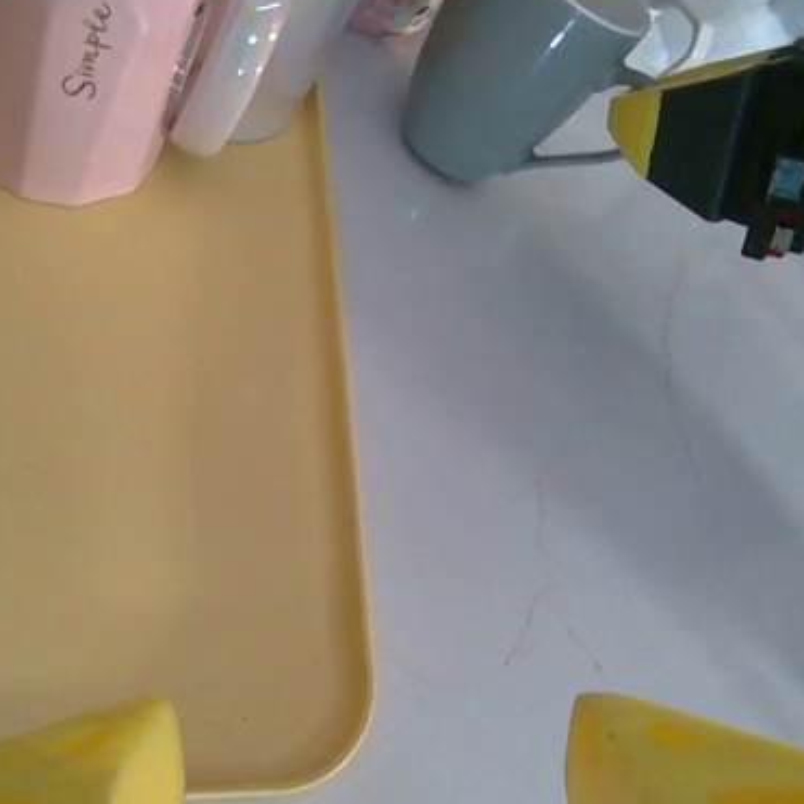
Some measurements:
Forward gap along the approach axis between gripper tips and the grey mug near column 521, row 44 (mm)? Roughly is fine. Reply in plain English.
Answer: Moving straight along its axis, the tool tip reaches the level of the grey mug near column 521, row 44 after 310 mm.
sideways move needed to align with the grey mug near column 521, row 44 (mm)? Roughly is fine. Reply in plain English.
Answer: The side-to-side move that centers the gripper on the grey mug near column 521, row 44 is 62 mm right.
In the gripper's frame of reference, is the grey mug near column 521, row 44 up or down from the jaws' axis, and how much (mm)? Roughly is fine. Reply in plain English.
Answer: The TCP, moving up or down in the tool frame to center on the grey mug near column 521, row 44, needs to go 61 mm up.
